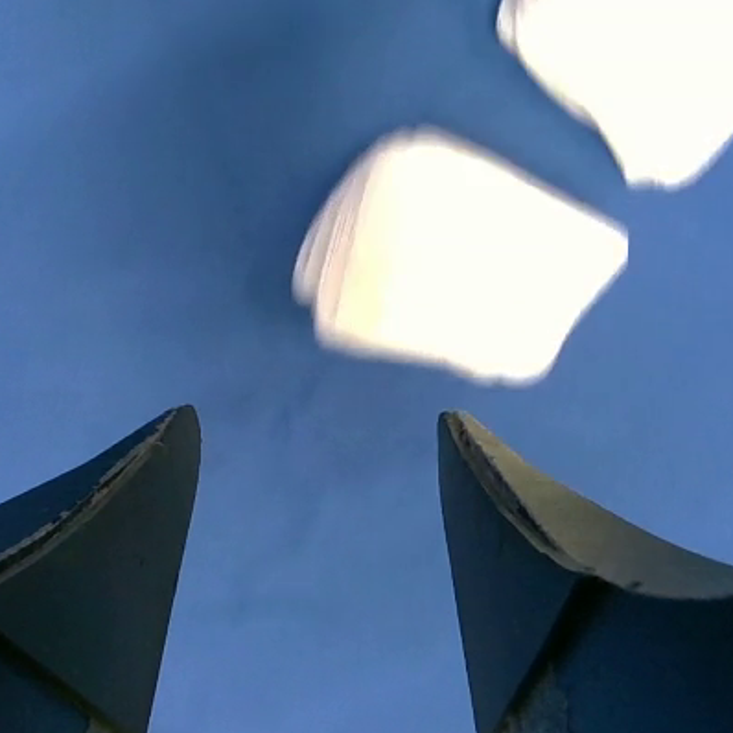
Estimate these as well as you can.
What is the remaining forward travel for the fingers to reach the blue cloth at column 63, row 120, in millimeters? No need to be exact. 65 millimeters.
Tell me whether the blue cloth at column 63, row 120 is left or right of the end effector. Left.
